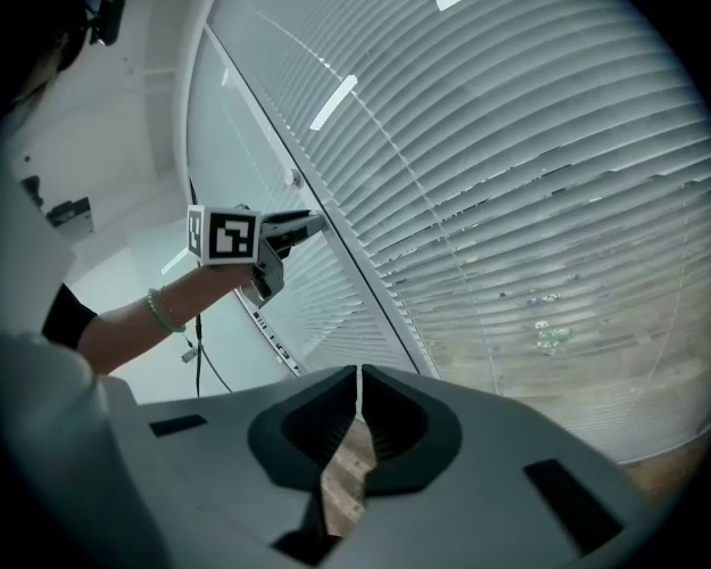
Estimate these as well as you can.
For this image, determine the depth of point (484, 316). Measure in millimetres. Leave out the unit. 234
Tell me the depth offset from point (373, 334) to point (314, 305). Measure in millimetres. Leave out the unit. 128
By what amount is point (321, 301) deeper than point (455, 356)? Measure in millimetres. Leave out the unit. 230
